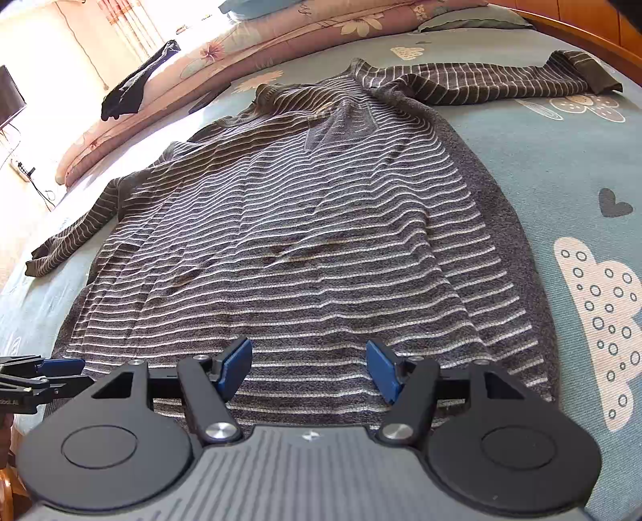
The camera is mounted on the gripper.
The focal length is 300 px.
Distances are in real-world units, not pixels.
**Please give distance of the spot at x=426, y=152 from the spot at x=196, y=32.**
around 258 cm

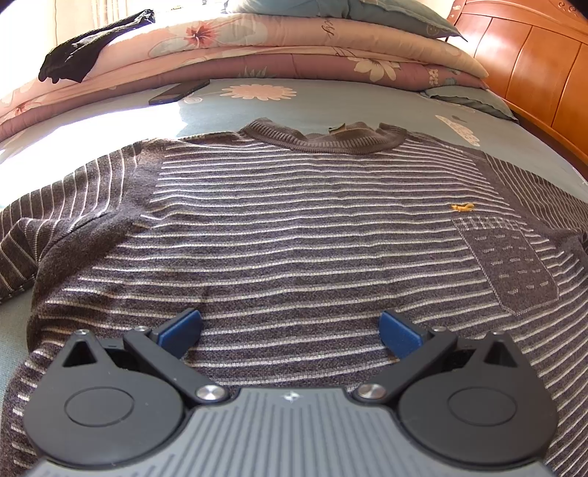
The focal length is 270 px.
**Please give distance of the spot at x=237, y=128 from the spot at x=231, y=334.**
around 27 cm

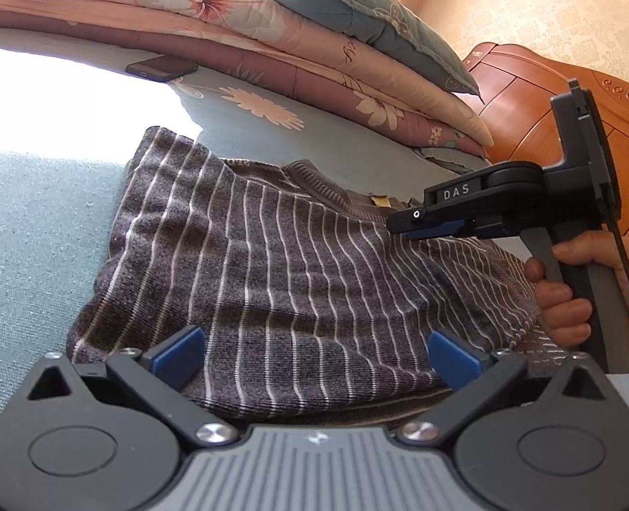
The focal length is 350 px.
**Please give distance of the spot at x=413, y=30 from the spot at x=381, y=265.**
around 72 cm

